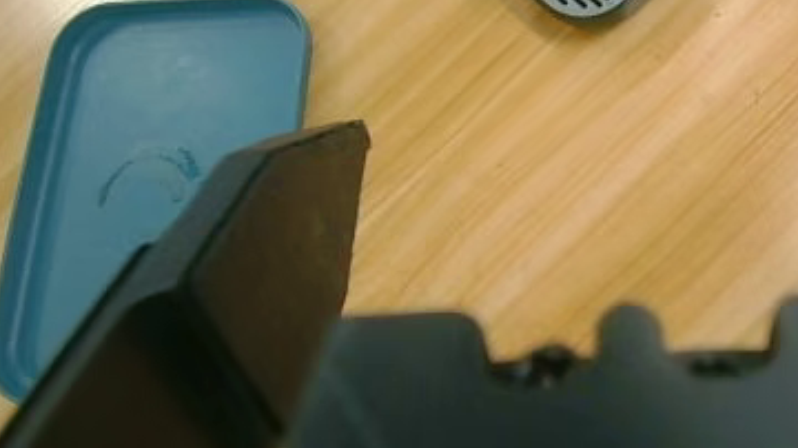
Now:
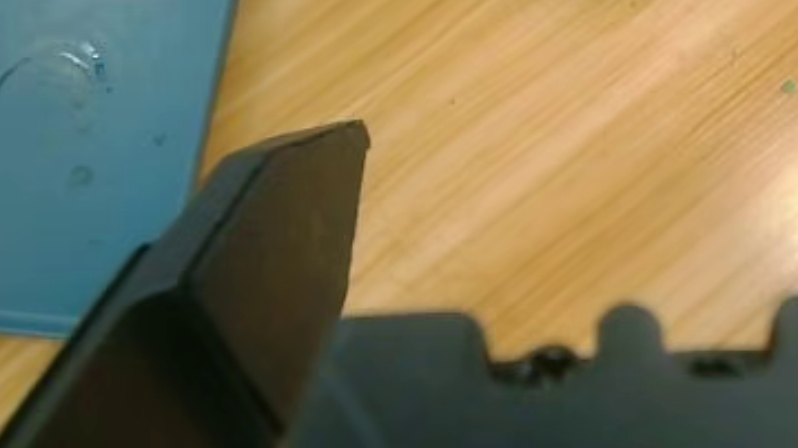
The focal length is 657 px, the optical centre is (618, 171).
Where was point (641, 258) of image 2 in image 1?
[687, 296]
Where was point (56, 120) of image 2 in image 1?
[160, 214]
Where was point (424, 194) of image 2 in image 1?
[483, 252]
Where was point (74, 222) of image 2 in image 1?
hidden
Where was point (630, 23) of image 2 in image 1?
[657, 74]
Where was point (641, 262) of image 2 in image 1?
[687, 300]
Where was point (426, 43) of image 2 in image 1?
[473, 112]
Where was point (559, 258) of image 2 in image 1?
[611, 302]
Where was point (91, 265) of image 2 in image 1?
hidden
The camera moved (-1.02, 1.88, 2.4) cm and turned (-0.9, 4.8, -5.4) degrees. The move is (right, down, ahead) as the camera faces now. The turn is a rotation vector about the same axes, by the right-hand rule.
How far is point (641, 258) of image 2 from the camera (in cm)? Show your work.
Same point in image 1: (687, 296)
Lens distortion: small
With the camera's turn undone = (687, 296) rotated by (0.9, -4.8, 5.4) degrees = (620, 288)
Parallax in y = 288 − 258 = 30 px
Pixels from centre = 288 − 171 = 117 px
Depth = (focal length × move down − pixels from centre × move ahead) / parallax = (657 × 1.88 − 117 × 2.4) / 30 = (1235.16 − 280.8) / 30 = 954.36 / 30 = 31.8 cm
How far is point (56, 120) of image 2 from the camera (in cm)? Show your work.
Same point in image 1: (160, 214)
Lens distortion: small
With the camera's turn undone = (160, 214) rotated by (0.9, -4.8, 5.4) degrees = (71, 157)
Parallax in y = 157 − 120 = 37 px
Pixels from centre = 157 − 171 = -14 px
Depth = (focal length × move down − pixels from centre × move ahead) / parallax = (657 × 1.88 − (-14) × 2.4) / 37 = (1235.16 − (-33.6)) / 37 = 1268.76 / 37 = 34.3 cm
